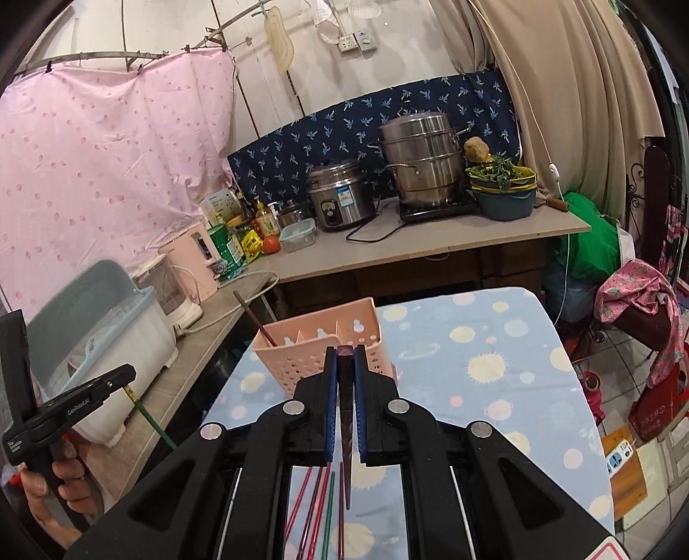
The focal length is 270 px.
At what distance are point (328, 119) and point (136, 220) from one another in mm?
923

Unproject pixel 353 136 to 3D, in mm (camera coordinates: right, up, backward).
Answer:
(32, 702, -1084)

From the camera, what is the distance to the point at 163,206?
2.747 feet

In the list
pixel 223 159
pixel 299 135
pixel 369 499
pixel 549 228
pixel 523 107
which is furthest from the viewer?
pixel 223 159

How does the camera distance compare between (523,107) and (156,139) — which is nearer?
(523,107)

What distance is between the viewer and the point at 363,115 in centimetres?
101.5

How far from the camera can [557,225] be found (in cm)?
60.7

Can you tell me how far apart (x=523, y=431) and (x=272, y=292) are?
0.900 metres

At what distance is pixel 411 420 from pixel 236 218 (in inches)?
53.55

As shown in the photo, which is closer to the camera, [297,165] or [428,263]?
[428,263]

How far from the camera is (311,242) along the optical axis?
1.023 meters

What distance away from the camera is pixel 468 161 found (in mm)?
865

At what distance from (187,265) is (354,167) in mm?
712

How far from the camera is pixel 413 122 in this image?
2.344 ft

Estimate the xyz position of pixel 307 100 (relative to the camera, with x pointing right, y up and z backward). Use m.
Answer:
(-0.199, 0.962, -1.102)

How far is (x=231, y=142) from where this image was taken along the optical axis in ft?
4.052

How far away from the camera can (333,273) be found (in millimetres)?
940

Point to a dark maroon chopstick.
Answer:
[346,430]

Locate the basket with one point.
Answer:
[318,348]
